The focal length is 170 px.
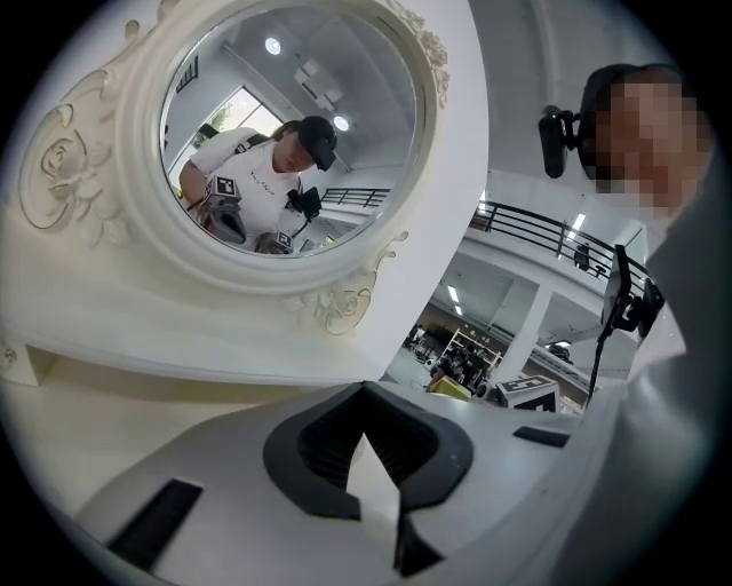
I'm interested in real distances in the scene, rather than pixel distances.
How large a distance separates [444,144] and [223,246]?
0.560 meters

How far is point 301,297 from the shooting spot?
29.7cm

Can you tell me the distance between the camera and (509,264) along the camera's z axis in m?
2.140

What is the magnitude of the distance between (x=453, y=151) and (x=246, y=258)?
0.622 meters

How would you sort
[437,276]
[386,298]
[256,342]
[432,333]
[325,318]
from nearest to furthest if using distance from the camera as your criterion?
[256,342] < [325,318] < [386,298] < [437,276] < [432,333]

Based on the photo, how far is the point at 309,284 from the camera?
0.285 metres

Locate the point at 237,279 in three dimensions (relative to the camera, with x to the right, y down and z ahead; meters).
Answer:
(-0.172, -0.017, 0.200)

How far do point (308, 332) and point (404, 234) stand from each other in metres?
0.318

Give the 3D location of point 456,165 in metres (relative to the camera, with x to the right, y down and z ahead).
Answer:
(0.309, -0.434, 0.472)

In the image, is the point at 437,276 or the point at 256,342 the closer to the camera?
the point at 256,342

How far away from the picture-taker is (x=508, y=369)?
1847 mm

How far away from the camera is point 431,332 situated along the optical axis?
5106mm

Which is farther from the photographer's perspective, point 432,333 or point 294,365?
point 432,333

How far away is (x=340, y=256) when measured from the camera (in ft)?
1.017

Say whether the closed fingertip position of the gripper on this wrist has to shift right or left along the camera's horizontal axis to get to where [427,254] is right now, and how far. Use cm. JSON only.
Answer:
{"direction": "right", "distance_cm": 20.9}

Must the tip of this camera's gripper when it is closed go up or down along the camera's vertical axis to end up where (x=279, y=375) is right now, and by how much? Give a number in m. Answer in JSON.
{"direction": "down", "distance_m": 0.051}

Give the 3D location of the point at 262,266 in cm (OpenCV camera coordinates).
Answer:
(-14.6, -3.7, 22.1)

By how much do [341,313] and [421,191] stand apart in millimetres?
350

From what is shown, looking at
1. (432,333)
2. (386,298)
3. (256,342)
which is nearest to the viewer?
(256,342)

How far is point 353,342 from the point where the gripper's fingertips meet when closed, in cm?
37.5

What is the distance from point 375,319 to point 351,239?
0.258 meters

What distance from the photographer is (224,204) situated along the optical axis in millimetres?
179

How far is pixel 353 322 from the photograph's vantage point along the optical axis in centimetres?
42.7

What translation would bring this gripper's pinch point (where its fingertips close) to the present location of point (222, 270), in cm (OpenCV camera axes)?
(-19.0, -8.1, 7.1)

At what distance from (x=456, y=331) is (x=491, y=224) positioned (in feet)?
10.752

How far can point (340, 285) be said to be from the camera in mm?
346
